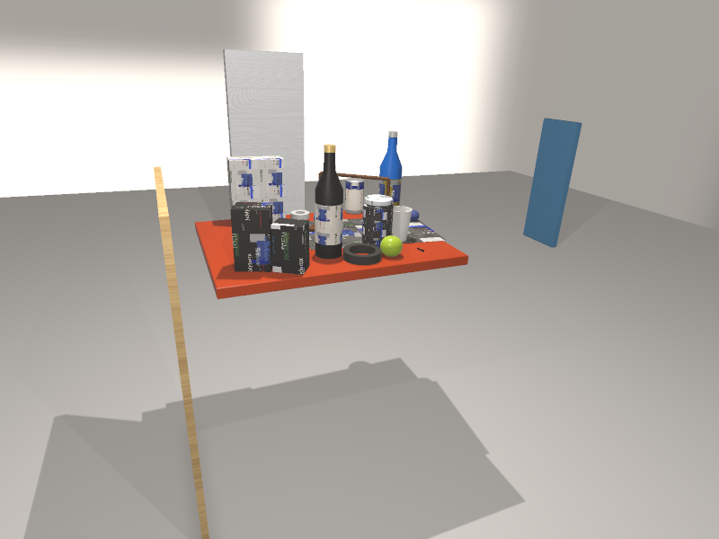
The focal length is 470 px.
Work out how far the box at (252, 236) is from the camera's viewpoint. 116 cm
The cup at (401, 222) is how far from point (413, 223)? 23 cm
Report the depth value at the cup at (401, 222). 142 cm
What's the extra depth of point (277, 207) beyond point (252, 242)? 39 cm
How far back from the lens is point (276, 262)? 119 cm
